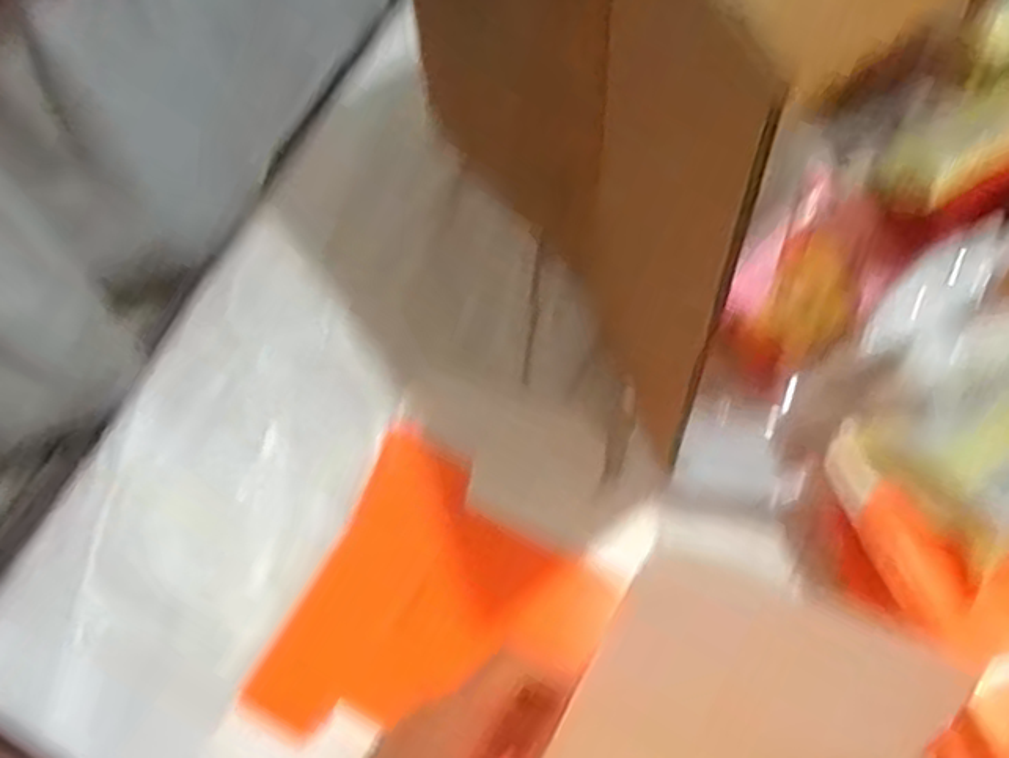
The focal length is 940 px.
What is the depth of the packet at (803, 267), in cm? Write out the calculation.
Edge pixels: (876, 205), (735, 381)
Real size ≈ 11.9 cm
Apparent size = √((876 - 735)² + (381 - 205)²) = 226 px
Distance from the camera = focal length · real size / apparent size = 940 · 11.9 / 226 = 49.5 cm
